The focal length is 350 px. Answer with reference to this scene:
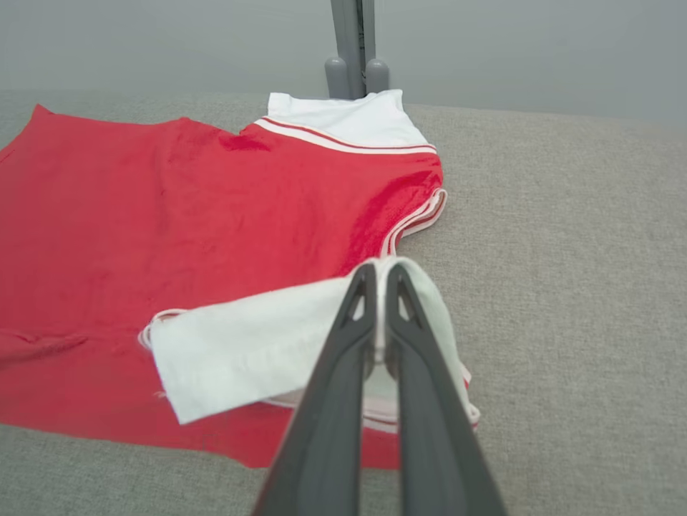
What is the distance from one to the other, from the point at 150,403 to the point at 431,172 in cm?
23.3

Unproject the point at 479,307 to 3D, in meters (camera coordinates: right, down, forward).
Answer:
(0.085, 0.031, 0.213)

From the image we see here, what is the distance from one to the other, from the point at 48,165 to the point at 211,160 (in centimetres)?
15.2

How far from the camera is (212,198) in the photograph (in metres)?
0.28

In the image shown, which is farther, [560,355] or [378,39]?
[378,39]

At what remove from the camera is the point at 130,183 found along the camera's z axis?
30.2 cm

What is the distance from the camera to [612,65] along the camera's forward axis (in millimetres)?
469

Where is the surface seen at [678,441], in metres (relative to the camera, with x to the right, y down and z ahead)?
(0.183, 0.101, 0.166)

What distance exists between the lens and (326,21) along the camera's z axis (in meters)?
0.54

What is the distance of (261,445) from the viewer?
0.619 feet

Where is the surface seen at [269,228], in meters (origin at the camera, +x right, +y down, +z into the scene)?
(-0.052, -0.022, 0.259)

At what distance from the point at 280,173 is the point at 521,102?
1.595 feet

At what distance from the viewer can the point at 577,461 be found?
6.64 inches

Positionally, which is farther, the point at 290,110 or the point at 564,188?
the point at 290,110

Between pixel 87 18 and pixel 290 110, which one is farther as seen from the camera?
pixel 87 18

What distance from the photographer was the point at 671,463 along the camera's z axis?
0.16 m

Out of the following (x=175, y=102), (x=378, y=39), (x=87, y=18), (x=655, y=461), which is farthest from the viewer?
(x=87, y=18)

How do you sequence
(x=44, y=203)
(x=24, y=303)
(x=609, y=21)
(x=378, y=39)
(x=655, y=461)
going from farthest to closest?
(x=378, y=39) → (x=609, y=21) → (x=44, y=203) → (x=24, y=303) → (x=655, y=461)

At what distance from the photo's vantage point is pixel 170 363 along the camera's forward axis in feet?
0.47

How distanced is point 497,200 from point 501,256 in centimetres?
5.1

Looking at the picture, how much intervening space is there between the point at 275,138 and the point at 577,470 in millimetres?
311

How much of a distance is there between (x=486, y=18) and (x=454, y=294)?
466 millimetres

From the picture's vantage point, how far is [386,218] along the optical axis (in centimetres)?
24.6
